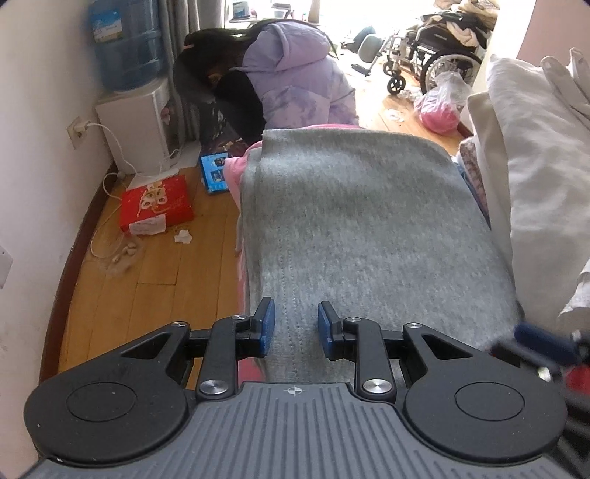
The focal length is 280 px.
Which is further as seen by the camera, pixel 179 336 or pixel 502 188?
pixel 502 188

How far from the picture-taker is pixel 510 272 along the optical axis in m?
0.183

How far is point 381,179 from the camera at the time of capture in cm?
22.3

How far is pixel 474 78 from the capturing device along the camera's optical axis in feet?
3.990

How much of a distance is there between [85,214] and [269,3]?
131.1 cm

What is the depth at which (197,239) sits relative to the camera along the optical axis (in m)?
0.785

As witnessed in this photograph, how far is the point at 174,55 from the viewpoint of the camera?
723 mm

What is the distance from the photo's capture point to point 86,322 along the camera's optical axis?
1.932 feet

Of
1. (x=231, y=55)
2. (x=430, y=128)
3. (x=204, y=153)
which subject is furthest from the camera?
(x=430, y=128)

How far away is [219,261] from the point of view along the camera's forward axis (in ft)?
2.463

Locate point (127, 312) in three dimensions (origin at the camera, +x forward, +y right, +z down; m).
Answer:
(0.631, -0.457, 0.193)

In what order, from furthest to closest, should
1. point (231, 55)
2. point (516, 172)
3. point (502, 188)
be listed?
point (231, 55)
point (502, 188)
point (516, 172)

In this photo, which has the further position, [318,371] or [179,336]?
[318,371]

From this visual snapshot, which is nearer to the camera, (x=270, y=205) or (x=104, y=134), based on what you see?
(x=270, y=205)

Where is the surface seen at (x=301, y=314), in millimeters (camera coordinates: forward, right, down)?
(154, 3, 42)

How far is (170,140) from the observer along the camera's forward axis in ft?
3.018

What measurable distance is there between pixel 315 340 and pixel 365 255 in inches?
2.81

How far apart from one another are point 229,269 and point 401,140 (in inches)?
23.46

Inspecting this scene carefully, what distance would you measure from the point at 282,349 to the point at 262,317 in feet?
0.131

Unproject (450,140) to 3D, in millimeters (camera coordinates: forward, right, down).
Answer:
(1365, 898, -589)

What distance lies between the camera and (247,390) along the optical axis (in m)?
0.060

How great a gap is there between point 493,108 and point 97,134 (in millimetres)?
1076

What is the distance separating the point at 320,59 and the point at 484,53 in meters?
1.318
